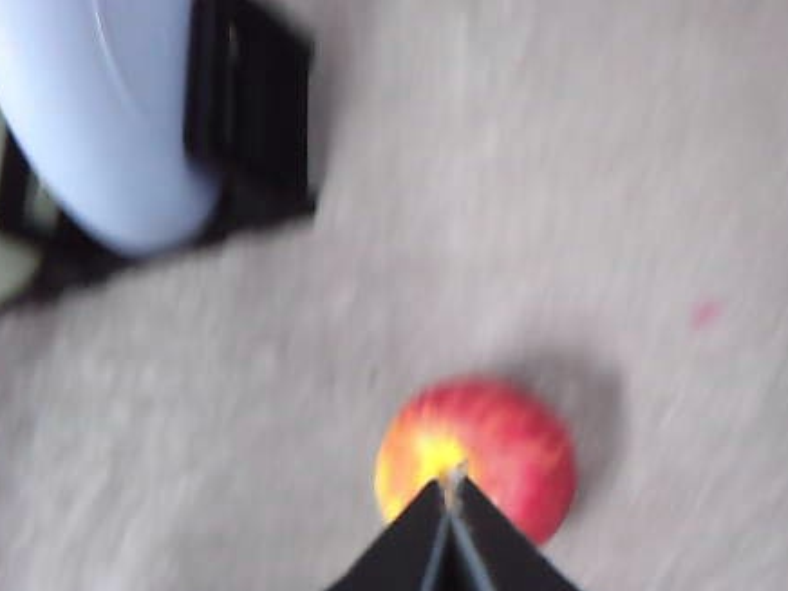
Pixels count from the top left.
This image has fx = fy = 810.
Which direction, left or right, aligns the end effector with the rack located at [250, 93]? Left.
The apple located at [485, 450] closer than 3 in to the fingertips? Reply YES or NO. NO.
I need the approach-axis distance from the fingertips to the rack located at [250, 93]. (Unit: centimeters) 32.7 cm.
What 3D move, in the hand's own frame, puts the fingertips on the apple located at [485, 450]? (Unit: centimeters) Right 1.2 cm, then down 6.7 cm, then forward 13.9 cm.
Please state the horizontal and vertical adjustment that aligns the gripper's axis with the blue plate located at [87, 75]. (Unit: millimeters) Left 142 mm, then up 54 mm.
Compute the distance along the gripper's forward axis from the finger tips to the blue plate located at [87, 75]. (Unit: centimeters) 22.2 cm.
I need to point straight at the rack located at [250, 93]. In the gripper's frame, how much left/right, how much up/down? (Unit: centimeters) Left 10.5 cm, then up 4.0 cm.
